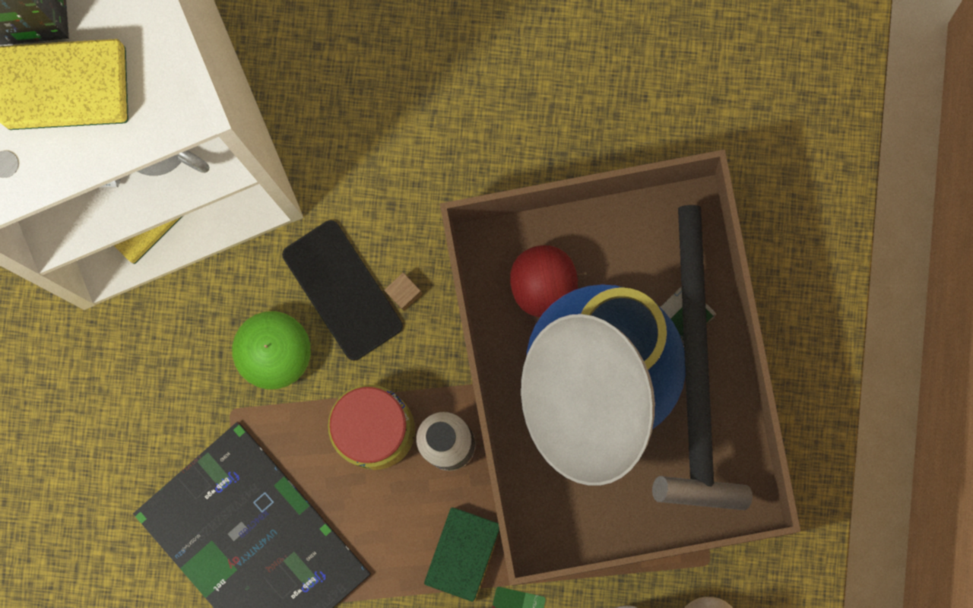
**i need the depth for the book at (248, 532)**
The book at (248, 532) sits about 2.67 m away.

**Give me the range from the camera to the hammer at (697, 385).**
Roughly 2.60 m from the viewpoint.

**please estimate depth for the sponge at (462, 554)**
I'd estimate 2.64 m.

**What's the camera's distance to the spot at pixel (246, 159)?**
I'd estimate 2.32 m.

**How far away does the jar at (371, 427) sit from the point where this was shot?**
Roughly 2.59 m.

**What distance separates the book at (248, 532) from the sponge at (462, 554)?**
About 0.23 m, straight-line.

